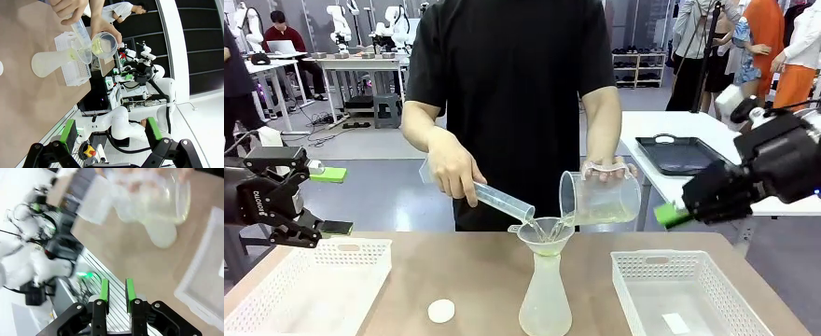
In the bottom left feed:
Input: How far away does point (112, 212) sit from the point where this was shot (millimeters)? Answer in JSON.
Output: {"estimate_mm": 669}
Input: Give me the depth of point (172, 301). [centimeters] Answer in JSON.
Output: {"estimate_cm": 38.2}
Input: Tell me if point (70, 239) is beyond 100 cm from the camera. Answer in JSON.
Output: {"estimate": true}
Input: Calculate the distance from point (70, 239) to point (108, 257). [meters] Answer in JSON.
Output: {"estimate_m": 1.735}
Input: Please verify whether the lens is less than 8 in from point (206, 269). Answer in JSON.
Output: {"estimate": false}
